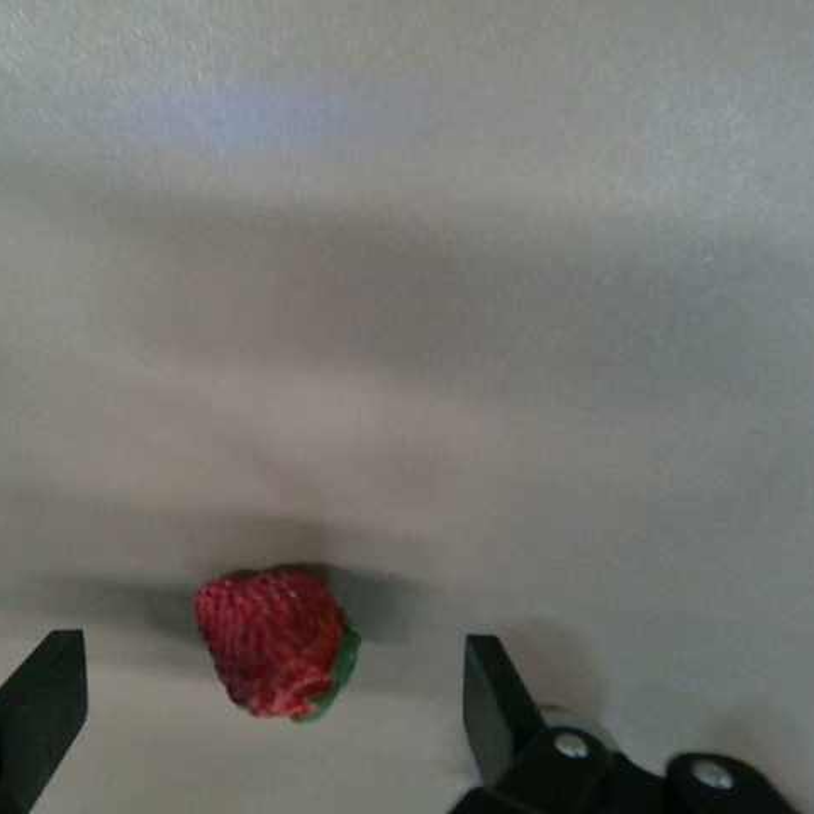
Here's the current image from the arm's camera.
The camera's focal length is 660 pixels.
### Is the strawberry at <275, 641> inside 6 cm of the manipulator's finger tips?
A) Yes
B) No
A

